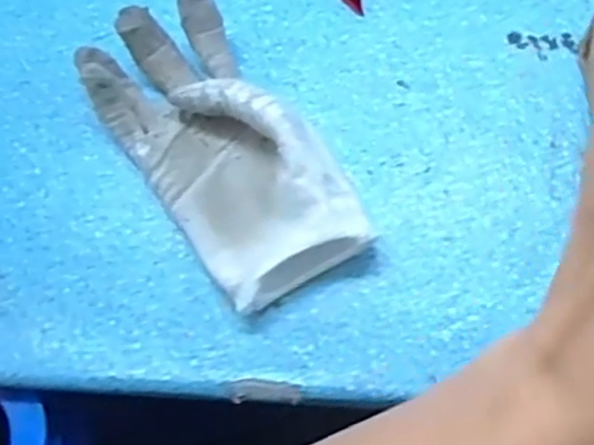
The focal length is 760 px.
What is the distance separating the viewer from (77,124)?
0.401 m

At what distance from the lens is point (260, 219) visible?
362 millimetres

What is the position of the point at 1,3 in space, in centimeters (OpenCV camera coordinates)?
(-15.9, -12.0, 43.0)

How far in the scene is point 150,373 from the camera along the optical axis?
35.9cm

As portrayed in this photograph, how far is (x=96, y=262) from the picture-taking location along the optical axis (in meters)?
0.378

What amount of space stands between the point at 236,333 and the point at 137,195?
86mm

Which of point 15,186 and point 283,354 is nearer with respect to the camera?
point 283,354

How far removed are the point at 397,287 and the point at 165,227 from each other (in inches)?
4.56

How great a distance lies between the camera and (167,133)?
1.242ft

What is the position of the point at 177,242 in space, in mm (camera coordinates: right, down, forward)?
(-56, 9, 376)

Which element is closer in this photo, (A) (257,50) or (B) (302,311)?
(B) (302,311)

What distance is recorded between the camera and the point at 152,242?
1.243 ft

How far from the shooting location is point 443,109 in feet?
1.257

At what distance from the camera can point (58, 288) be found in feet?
1.241

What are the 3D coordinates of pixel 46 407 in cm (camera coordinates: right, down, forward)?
(-11.7, 8.7, 38.0)

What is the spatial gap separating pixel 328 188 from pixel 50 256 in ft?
0.458

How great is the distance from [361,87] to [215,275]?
0.400 feet

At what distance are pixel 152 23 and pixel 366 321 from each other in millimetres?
182

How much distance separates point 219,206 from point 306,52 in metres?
0.098

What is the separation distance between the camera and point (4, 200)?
0.393 m
